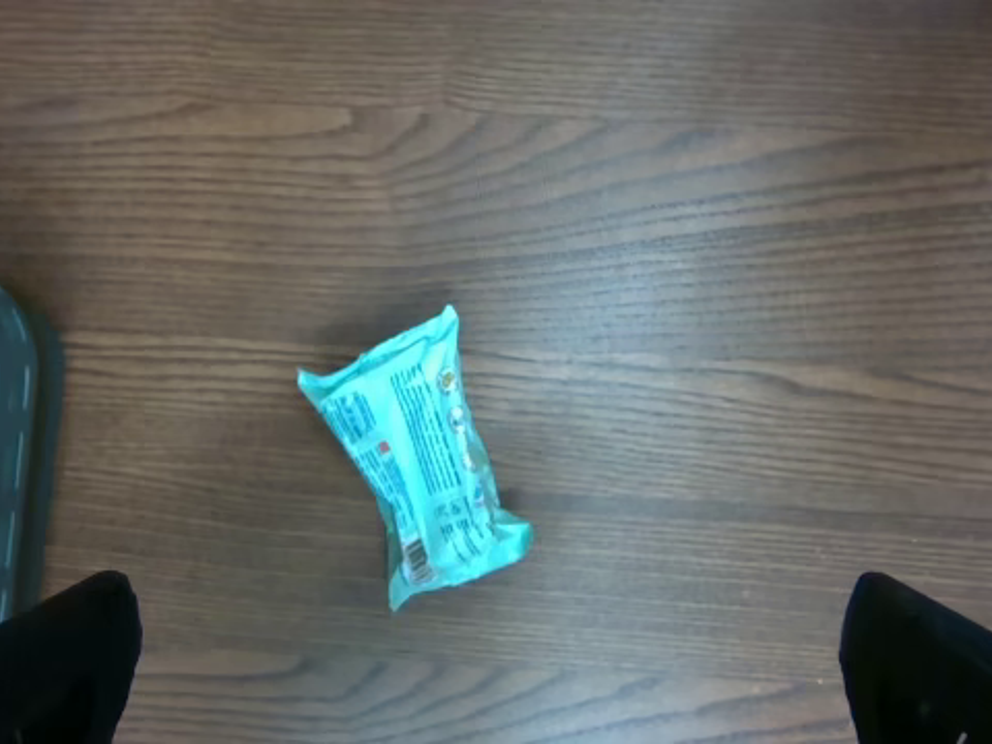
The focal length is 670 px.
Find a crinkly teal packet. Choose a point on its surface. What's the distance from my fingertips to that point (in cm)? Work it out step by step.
Where the fingertips would meet: pixel (472, 612), depth ≈ 9.5 cm
Crinkly teal packet: pixel (389, 404), depth ≈ 31.6 cm
Ahead = object depth - fingertip depth = 31.6 - 9.5 = 22.1 cm
Right of the fingertips ≈ -4.1 cm
Down from the fingertips ≈ -2.0 cm
Straight-line distance = √(ahead² + right² + down²) = √(22.1² + (-4.1)² + (-2.0)²) = 22.6 cm
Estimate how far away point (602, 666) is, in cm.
34.4
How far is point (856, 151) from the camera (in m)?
0.341
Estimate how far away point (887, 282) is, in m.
0.341
